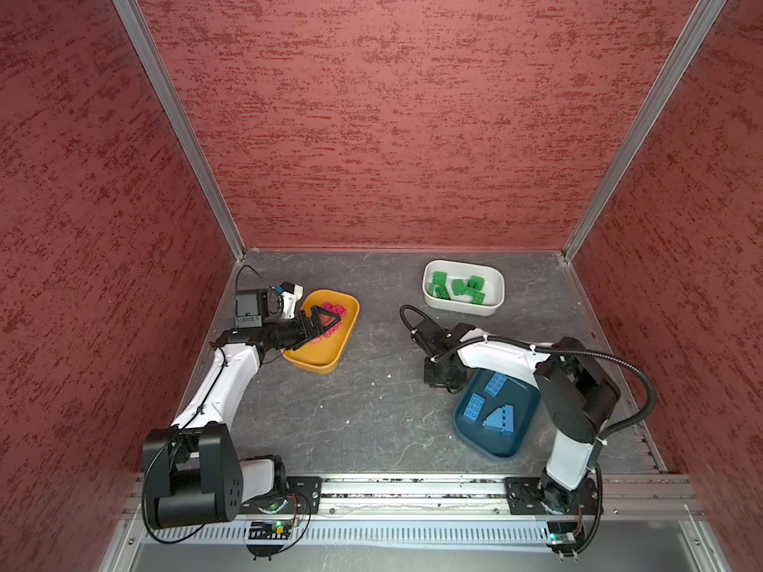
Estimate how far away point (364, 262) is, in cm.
121.8
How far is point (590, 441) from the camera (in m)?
0.49
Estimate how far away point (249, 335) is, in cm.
61.3
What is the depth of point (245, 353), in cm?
57.2
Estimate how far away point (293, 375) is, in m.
0.94
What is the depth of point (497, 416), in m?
0.84
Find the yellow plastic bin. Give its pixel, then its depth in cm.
(331, 350), 100.2 cm
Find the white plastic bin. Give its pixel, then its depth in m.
(494, 290), 1.132 m
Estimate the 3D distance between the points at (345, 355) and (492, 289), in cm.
52.2
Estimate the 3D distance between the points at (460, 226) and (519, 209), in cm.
19.7
